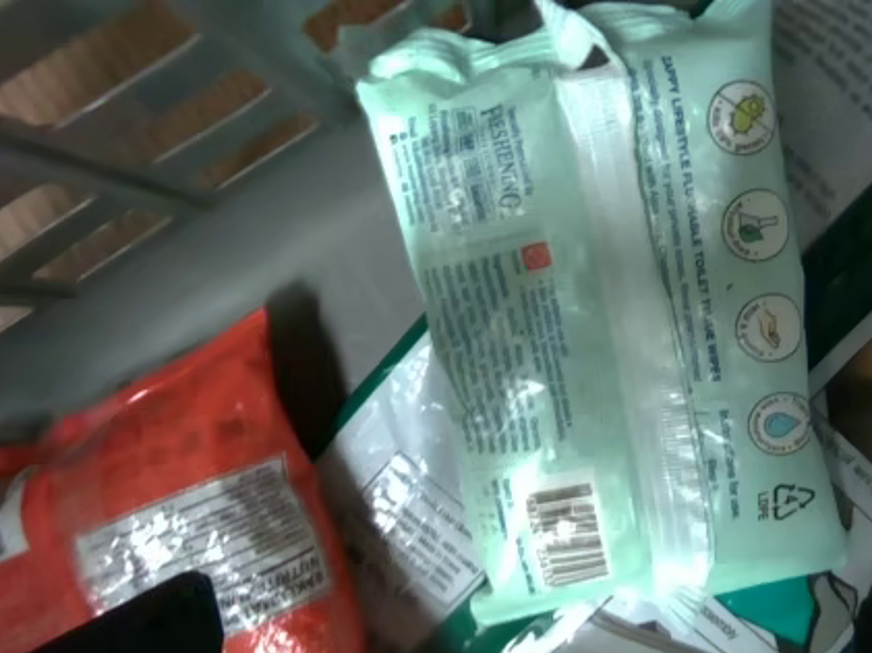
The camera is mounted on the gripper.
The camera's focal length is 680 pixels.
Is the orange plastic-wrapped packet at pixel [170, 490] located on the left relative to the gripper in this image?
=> yep
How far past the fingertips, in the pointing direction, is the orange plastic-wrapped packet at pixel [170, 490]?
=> Roughly 3.8 cm ahead of the tips.
